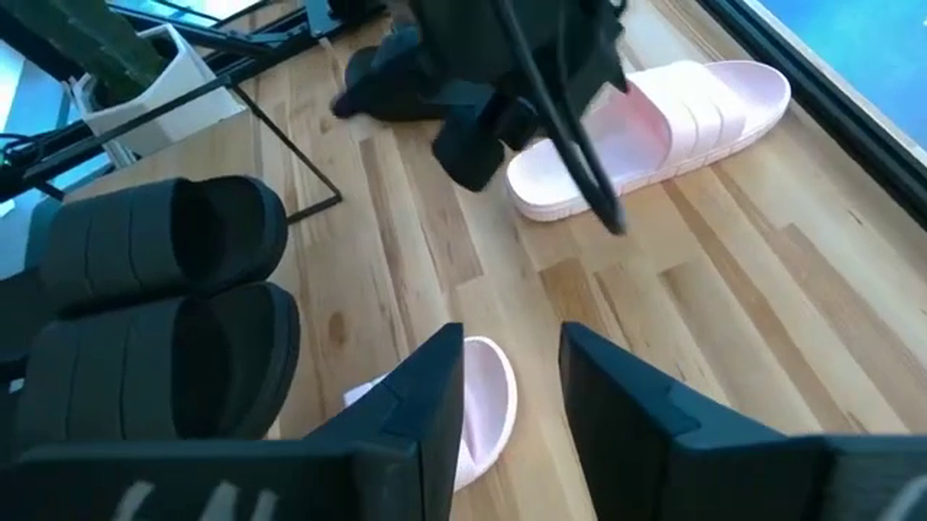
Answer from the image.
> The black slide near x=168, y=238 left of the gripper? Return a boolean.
true
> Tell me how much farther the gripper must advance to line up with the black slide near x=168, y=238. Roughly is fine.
17 centimeters
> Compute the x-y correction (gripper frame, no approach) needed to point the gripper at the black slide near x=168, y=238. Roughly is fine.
left by 20 centimeters and down by 3 centimeters
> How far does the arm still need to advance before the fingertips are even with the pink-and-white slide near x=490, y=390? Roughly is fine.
23 centimeters
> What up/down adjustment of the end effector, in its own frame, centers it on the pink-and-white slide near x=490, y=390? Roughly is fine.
down by 18 centimeters
